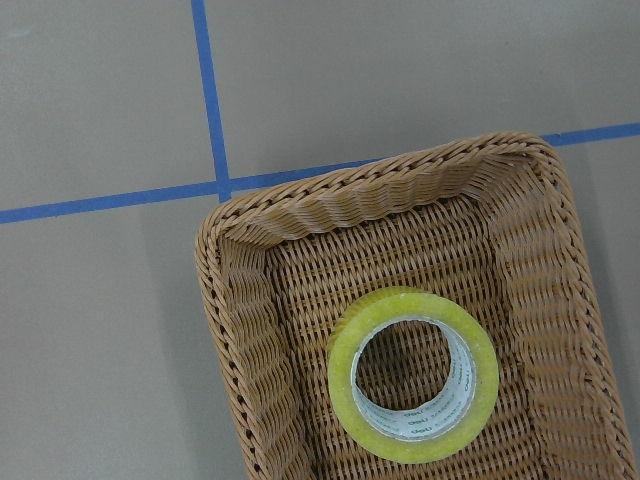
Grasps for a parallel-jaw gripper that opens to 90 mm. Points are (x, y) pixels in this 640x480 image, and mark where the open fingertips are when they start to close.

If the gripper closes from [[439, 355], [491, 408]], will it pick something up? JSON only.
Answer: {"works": false, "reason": "slips"}

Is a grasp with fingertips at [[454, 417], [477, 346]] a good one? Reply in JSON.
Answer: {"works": false, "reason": "too_narrow"}

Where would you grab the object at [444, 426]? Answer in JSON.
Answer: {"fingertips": [[326, 416], [374, 385]]}

